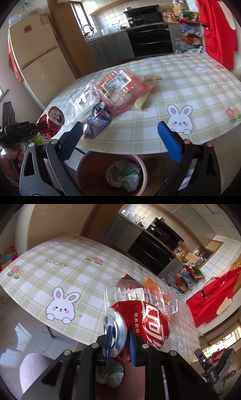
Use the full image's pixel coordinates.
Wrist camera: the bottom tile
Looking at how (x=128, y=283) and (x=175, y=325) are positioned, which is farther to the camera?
(x=175, y=325)

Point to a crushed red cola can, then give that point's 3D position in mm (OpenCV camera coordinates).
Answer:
[144,323], at (35, 27, 124)

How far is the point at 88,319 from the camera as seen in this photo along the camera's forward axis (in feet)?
0.658

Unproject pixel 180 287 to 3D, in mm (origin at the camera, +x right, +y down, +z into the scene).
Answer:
(1122, -303, 1420)

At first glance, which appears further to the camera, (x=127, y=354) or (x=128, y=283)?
(x=128, y=283)

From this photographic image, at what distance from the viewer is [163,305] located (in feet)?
0.889

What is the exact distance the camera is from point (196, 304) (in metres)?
0.848

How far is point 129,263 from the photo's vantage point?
1.686 feet

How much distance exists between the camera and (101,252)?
1.380 ft

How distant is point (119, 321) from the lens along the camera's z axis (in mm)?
104

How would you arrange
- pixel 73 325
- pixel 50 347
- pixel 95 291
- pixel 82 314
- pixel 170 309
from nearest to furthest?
pixel 73 325, pixel 82 314, pixel 95 291, pixel 170 309, pixel 50 347

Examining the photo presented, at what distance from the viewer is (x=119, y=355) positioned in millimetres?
103

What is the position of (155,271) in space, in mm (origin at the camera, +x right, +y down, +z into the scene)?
(838, -785, 1994)

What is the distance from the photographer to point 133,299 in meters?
0.258

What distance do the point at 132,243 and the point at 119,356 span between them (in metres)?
2.156

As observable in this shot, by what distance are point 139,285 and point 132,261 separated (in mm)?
348

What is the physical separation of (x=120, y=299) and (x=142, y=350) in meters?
0.218

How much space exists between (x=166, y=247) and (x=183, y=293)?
1.040 meters
